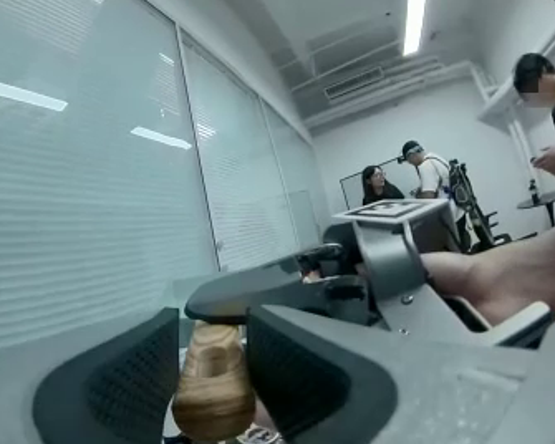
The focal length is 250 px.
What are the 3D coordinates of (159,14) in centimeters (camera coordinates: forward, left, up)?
(78.7, 46.8, 91.4)

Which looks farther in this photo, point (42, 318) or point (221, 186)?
point (221, 186)

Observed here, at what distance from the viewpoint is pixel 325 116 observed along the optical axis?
2.71m

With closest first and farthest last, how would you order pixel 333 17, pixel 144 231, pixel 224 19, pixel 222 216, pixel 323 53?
pixel 144 231
pixel 222 216
pixel 224 19
pixel 333 17
pixel 323 53

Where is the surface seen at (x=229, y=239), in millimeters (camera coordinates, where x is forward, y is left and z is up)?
(1004, 191, -73)

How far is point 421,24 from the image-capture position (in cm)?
168.3

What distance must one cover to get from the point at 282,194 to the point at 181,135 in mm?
936

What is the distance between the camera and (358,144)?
286.3cm

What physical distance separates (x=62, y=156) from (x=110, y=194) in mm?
155

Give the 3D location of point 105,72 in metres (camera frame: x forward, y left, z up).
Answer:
(0.535, 0.487, 0.441)

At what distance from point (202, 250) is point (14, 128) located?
0.67 m

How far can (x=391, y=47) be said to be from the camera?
2.29m

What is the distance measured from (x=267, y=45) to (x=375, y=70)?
1202 millimetres

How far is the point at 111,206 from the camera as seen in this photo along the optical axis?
1.763 ft

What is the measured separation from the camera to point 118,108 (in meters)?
0.58

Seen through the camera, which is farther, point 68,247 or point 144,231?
point 144,231

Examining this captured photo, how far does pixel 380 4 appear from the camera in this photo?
1822 millimetres

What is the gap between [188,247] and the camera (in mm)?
776

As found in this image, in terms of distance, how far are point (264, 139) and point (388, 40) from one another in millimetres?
2079

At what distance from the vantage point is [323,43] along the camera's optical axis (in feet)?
7.11

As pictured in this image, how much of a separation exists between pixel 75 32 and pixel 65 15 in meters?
0.07

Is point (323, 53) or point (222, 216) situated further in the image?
point (323, 53)

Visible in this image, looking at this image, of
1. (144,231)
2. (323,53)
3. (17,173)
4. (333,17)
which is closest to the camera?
(17,173)
